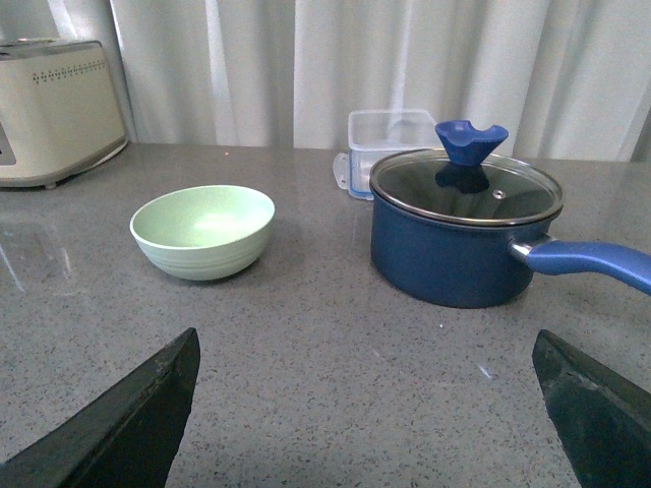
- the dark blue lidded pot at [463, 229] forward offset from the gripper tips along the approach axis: 196 millimeters.
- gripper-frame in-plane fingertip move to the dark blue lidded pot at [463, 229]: Right 95 millimeters; down 70 millimeters.
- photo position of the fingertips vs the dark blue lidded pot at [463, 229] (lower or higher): Lower.
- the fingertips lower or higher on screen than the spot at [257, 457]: Higher.
